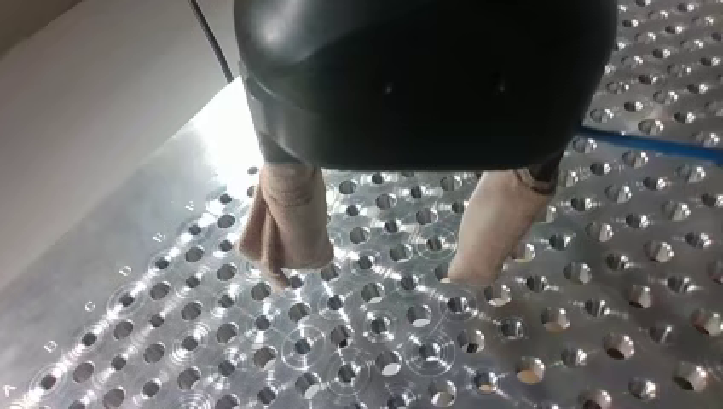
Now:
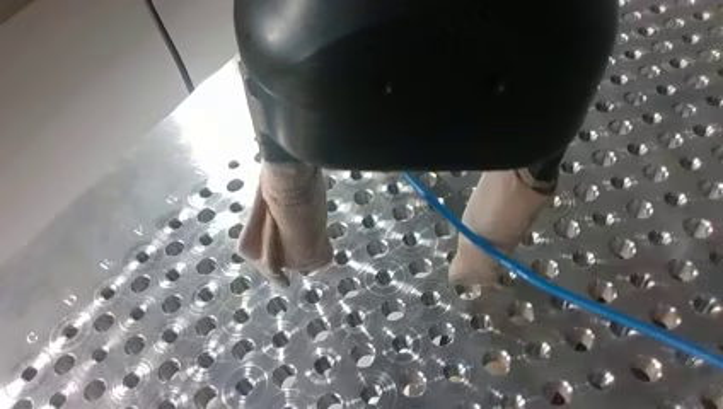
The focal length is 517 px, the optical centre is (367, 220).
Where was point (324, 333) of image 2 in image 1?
[348, 340]
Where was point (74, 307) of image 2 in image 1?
[93, 314]
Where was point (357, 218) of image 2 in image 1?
[379, 223]
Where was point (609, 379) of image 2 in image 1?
[650, 387]
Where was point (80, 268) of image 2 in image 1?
[100, 275]
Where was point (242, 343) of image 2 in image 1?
[264, 350]
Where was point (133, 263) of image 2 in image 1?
[153, 270]
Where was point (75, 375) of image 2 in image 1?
[94, 383]
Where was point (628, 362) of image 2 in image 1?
[670, 369]
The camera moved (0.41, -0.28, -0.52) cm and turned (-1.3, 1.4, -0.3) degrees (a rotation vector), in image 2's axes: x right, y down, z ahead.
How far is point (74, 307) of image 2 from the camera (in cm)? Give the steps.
Match in image 1: (93, 314)
Lens distortion: small
Without the rotation = (93, 314) rotated by (1.3, -1.4, 0.3) degrees = (77, 302)
Shift in y = 302 - 307 = -5 px, too small to triangulate
Depth by eye ≈ 21.6 cm
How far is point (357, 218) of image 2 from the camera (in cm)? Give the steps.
Match in image 1: (379, 223)
Lens distortion: small
Without the rotation = (379, 223) rotated by (1.3, -1.4, 0.3) degrees = (366, 211)
Shift in x = 366 - 357 = 9 px, too small to triangulate
Depth by eye ≈ 21.8 cm
